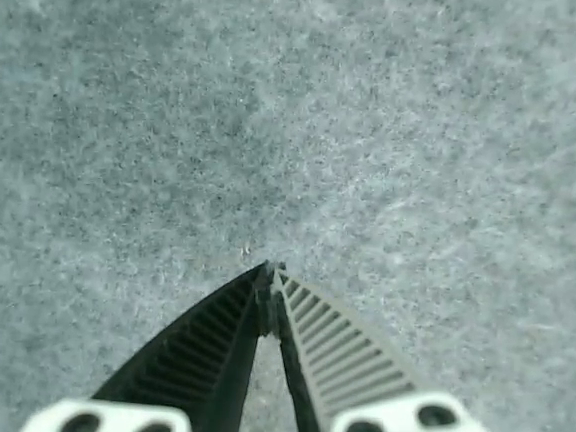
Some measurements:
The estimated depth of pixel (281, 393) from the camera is 0.148 m.
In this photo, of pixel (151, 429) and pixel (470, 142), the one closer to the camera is pixel (151, 429).
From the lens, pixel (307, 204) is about 0.143 m away.
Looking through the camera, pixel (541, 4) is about 0.135 m away.
